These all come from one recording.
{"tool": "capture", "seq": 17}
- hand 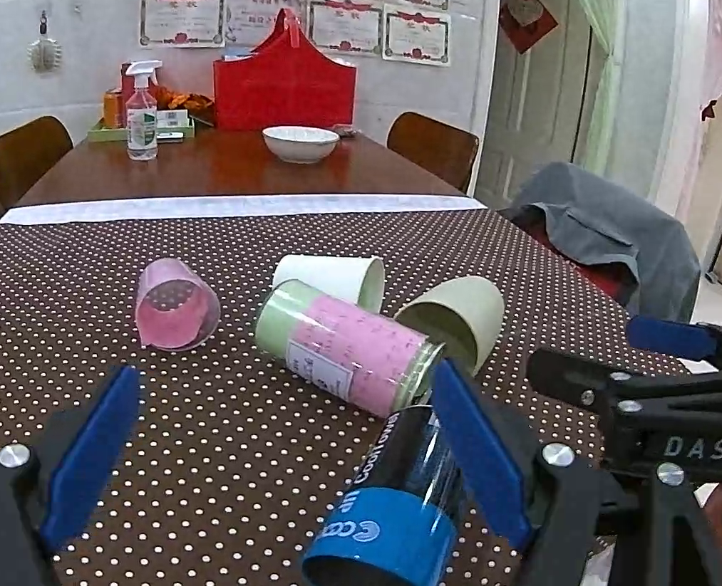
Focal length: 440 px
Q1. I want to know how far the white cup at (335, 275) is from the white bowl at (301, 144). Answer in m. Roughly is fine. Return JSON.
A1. {"estimate_m": 0.58}

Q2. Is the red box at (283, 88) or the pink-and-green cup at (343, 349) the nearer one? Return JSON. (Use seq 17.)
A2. {"estimate": "pink-and-green cup"}

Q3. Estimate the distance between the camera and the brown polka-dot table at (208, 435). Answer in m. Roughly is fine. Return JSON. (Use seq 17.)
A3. {"estimate_m": 0.28}

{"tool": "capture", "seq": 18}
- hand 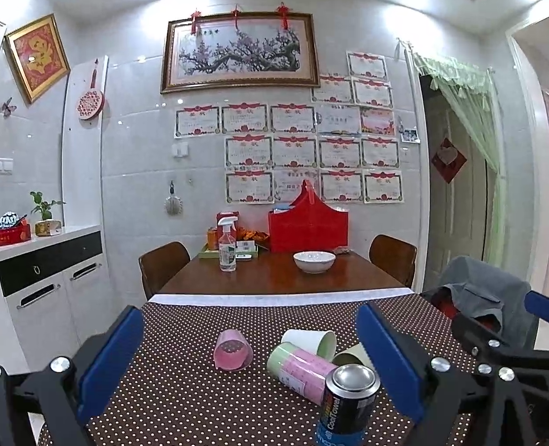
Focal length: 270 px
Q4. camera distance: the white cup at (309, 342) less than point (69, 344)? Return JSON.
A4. {"estimate": true}

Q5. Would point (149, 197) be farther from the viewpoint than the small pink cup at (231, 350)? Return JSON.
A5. {"estimate": true}

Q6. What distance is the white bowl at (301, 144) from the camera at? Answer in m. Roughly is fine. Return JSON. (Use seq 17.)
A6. {"estimate_m": 0.87}

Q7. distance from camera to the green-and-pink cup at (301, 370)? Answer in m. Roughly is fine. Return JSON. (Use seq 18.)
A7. {"estimate_m": 0.36}

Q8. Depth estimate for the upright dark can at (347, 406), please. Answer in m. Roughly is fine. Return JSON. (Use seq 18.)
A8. {"estimate_m": 0.24}

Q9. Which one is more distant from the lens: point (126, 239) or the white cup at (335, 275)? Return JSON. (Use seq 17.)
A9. {"estimate": "point (126, 239)"}

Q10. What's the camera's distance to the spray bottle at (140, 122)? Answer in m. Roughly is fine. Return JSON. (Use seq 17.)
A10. {"estimate_m": 0.78}

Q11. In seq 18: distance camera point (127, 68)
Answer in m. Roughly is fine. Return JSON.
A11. {"estimate_m": 1.44}

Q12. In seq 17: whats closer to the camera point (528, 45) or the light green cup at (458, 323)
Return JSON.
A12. {"estimate": "light green cup at (458, 323)"}

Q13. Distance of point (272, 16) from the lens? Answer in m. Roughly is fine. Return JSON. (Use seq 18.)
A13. {"estimate_m": 1.44}

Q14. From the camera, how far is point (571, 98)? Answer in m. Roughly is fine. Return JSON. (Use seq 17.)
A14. {"estimate_m": 2.07}

